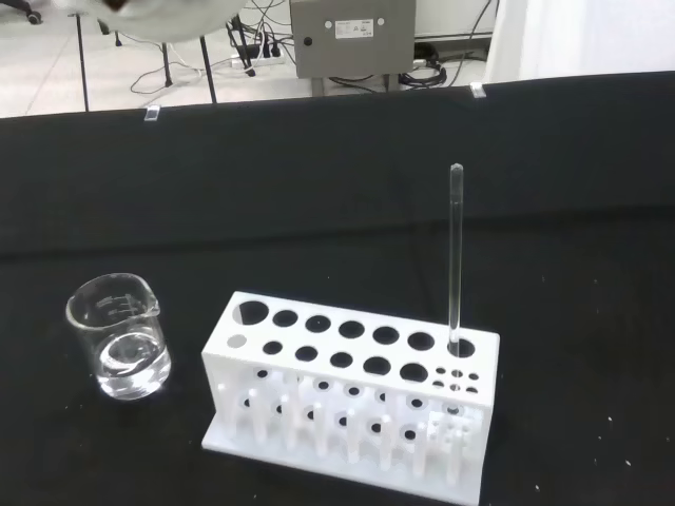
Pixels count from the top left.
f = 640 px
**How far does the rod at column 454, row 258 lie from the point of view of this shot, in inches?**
The depth is 17.9 inches.

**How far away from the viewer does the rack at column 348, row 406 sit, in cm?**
Around 53.7 centimeters.

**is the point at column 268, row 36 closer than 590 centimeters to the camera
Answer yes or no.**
yes

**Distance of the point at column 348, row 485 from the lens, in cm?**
51.8 centimeters or so.

